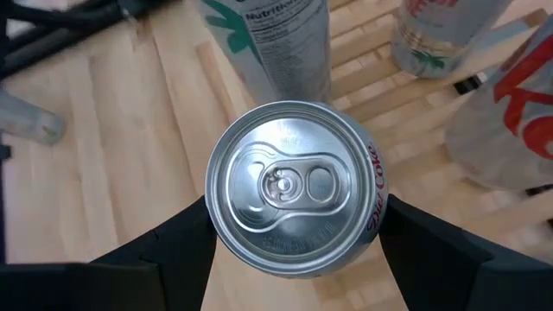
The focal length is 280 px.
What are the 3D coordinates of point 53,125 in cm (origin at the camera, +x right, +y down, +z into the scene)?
(-37.4, -5.3, 46.6)

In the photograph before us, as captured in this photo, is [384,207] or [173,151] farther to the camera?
[173,151]

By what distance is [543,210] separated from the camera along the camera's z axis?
0.182 m

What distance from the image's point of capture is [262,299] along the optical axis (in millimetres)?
353

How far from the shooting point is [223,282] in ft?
1.206

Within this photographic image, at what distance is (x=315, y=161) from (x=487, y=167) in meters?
0.132

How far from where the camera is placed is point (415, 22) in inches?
6.60

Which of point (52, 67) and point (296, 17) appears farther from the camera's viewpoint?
point (52, 67)

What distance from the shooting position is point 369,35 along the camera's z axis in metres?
0.232

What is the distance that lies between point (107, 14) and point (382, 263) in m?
0.619

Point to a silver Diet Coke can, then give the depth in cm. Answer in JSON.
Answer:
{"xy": [294, 187], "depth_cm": 8.6}

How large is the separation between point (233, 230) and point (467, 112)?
15.9 cm

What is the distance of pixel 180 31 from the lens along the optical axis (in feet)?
1.625

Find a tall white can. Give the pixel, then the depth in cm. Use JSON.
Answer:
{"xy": [281, 47], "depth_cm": 11.7}

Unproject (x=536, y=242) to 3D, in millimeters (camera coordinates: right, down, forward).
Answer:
(288, 94, 304)

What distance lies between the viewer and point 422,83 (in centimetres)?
21.4

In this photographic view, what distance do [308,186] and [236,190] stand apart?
0.074 ft

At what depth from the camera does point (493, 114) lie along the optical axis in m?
0.136

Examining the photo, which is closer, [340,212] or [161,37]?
[340,212]
